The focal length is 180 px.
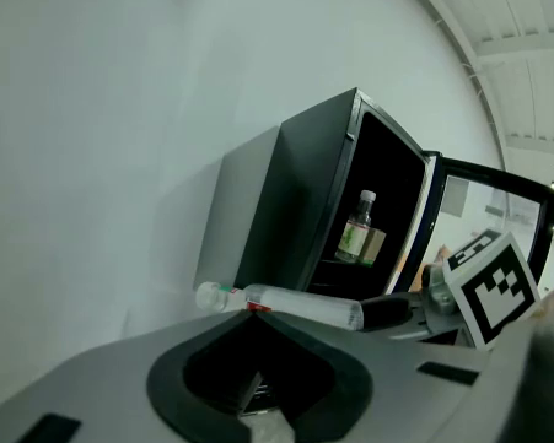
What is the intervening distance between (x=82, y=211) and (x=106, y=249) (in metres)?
0.13

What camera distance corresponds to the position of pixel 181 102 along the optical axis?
416 mm

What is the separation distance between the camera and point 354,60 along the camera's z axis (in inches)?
26.52

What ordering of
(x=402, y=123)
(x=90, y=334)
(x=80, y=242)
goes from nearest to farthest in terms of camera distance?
1. (x=80, y=242)
2. (x=90, y=334)
3. (x=402, y=123)

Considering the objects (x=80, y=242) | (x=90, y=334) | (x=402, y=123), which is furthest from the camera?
(x=402, y=123)

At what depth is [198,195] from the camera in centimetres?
50.7

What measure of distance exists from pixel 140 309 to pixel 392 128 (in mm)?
915

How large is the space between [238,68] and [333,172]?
45.1 centimetres

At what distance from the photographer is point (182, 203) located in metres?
0.49

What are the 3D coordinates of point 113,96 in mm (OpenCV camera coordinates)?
(-424, -343, 322)

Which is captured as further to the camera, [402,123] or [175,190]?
[402,123]

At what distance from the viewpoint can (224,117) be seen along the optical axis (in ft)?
1.59

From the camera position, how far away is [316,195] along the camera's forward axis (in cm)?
38.8

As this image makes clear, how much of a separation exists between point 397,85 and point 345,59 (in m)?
0.39

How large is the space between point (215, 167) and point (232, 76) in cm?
29.1

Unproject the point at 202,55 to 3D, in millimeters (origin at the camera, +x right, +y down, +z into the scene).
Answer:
(-201, -489, 403)

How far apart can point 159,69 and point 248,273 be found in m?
0.69

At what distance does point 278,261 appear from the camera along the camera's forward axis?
47.0cm

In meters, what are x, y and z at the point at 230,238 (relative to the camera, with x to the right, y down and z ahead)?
(-0.169, 0.063, 0.655)

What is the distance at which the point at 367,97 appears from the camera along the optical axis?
34.0 cm

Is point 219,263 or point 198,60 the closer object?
point 198,60

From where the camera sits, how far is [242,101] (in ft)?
1.77

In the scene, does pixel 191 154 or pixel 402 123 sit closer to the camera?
pixel 191 154
